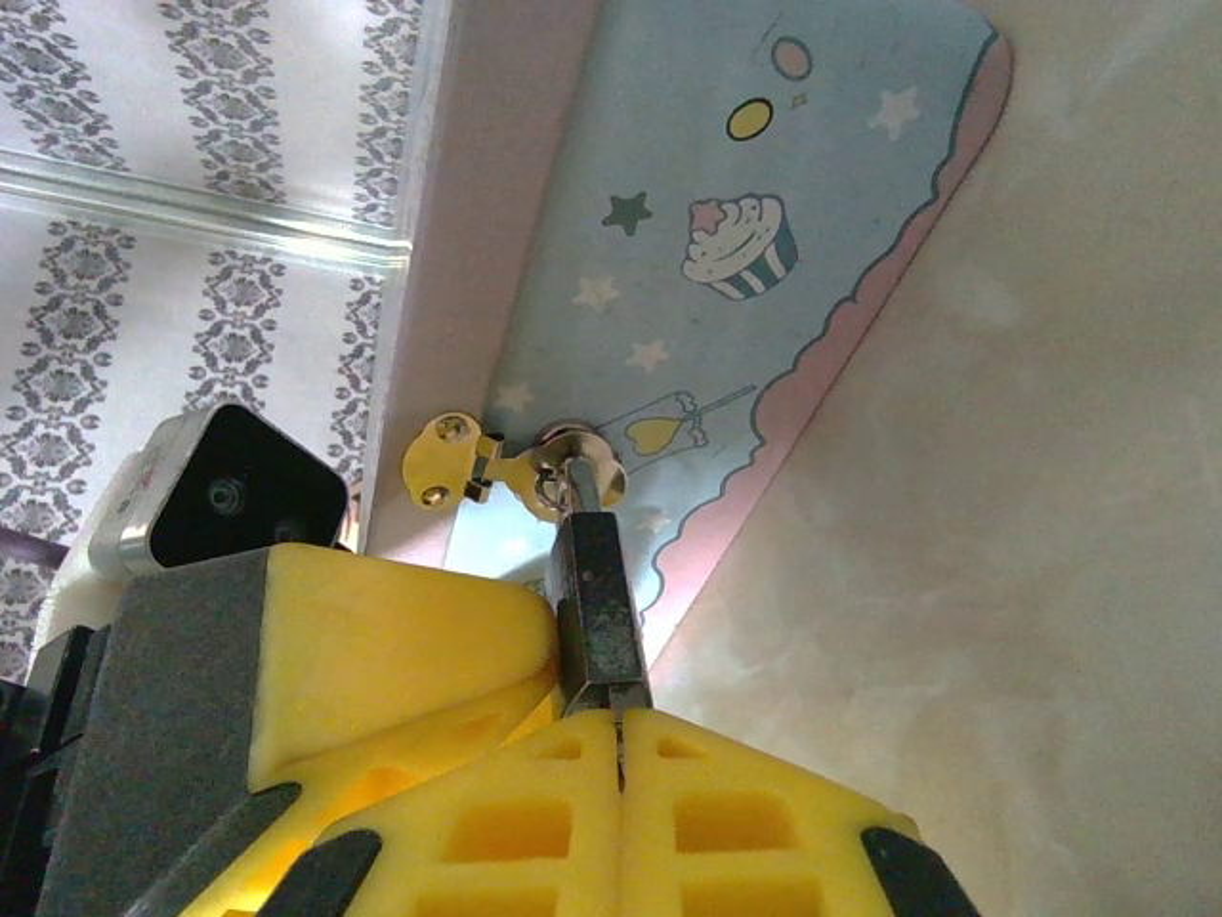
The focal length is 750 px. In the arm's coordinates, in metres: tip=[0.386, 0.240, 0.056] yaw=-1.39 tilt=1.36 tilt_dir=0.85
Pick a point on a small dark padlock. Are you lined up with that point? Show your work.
Small dark padlock: pixel (602, 600)
Where the gripper would land, going straight down: (616, 750)
Gap right in the picture ~ -0.003 m
Gap up in the picture ~ 0.020 m
Picture right, in the arm's axes = (cos(yaw), sin(yaw)) = (cos(-1.39), sin(-1.39)) = (0.180, -0.984)
Picture up, in the arm's axes = (-sin(yaw), cos(yaw)) = (0.984, 0.180)
Move = gap right * picture right + gap up * picture up = -0.003 * (0.180, -0.984) + 0.020 * (0.984, 0.180) = (0.019, 0.007) m
New position = tip + move = (0.386, 0.240) + (0.019, 0.007) = (0.405, 0.247) m
Length of the move = sqrt(0.019**2 + 0.007**2) = 0.02025 m
Lined up (within 0.02 m)? 0.02025 >= 0.02, so no
